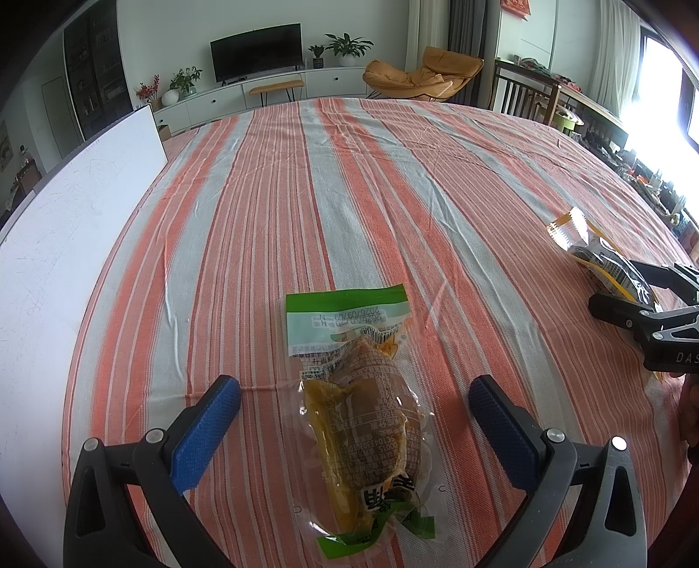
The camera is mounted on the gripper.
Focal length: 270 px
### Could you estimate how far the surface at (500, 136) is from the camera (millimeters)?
approximately 324 mm

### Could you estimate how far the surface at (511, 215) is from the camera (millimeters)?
approximately 191 mm

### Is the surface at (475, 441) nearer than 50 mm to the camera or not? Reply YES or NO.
NO

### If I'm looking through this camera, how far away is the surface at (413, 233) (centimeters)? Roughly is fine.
approximately 17 cm

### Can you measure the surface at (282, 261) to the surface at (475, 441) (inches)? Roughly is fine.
approximately 5 in

